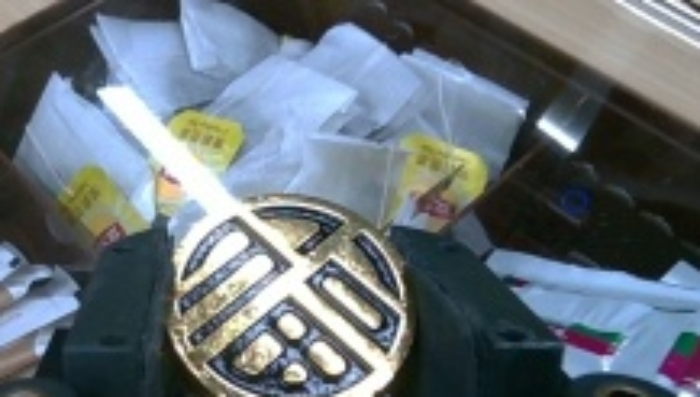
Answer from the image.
**Question:** Compare the depth of pixel <656, 127> and pixel <259, 301>. Which is farther? Tell me briefly.
**Answer:** My answer is pixel <656, 127>.

**Question:** Along the viewing direction, how far away is pixel <4, 301>? Tell me briefly.
**Answer:** 169 millimeters.

**Question:** Guess how far pixel <530, 301> is from the lens. Tell me briefly.
**Answer:** Its depth is about 191 millimeters.

**Question:** Work out how far pixel <4, 301> is from pixel <314, 172>. Tell me briefly.
**Answer:** 87 millimeters or so.

